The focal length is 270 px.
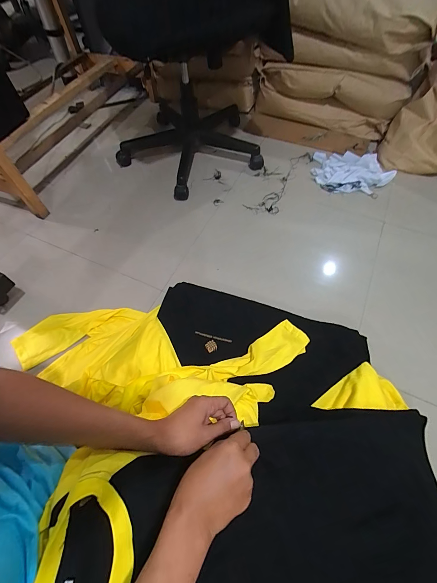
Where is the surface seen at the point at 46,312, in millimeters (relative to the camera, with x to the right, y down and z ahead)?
(-589, 71, 916)

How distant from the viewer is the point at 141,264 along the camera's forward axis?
92.6 centimetres

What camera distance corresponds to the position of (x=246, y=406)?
558 millimetres

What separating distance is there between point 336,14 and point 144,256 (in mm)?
1073

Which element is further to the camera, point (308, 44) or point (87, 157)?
point (87, 157)

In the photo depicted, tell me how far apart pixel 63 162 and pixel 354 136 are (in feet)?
4.36

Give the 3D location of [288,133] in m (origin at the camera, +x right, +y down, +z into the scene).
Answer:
(0.337, -0.755, 1.279)

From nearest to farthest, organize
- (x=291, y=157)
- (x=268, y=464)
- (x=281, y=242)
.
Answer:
1. (x=268, y=464)
2. (x=281, y=242)
3. (x=291, y=157)

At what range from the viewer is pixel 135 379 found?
618mm

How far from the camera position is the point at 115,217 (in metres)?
1.06

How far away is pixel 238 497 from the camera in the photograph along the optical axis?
326mm

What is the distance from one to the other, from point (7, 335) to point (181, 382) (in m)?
0.60

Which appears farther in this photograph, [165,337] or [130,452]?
[165,337]

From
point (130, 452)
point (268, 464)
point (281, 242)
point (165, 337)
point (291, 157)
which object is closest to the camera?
point (130, 452)

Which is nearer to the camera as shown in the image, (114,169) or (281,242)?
(281,242)

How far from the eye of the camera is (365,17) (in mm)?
918

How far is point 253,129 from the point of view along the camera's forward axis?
4.394ft

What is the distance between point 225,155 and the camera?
47.10 inches

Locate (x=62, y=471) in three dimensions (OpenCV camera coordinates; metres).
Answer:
(-0.209, 0.241, 0.357)

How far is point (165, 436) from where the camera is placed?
0.39 meters

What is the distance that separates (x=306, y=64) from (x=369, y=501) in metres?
1.42

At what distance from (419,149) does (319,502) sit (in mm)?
1226

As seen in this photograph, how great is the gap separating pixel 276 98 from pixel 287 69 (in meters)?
0.12
